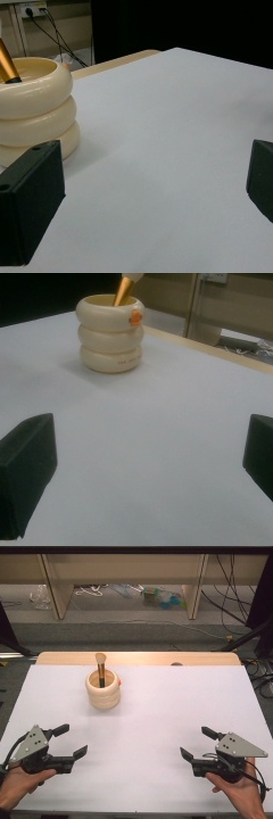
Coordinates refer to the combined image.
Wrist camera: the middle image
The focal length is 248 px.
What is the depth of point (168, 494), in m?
0.217
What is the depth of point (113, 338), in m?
0.353
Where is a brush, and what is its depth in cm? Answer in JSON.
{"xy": [126, 288], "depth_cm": 36.7}
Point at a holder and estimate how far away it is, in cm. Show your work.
Pixel: (111, 333)
Edges: (77, 333), (142, 333)
Size in the image = 142 − 77 = 65 px
True size ≈ 9.8 cm
Distance from the camera = focal length × true size ÷ size in the image = 248 × 9.8 ÷ 65 = 37.4 cm
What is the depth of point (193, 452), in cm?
25.9
